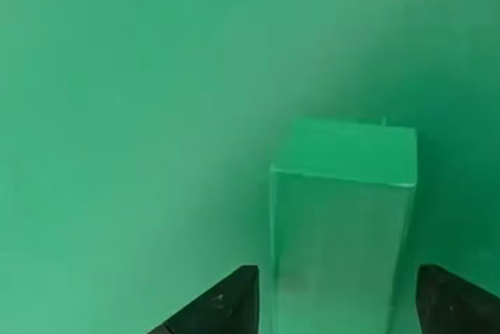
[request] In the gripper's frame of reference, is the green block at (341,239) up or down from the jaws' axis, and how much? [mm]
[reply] Up: 16 millimeters.
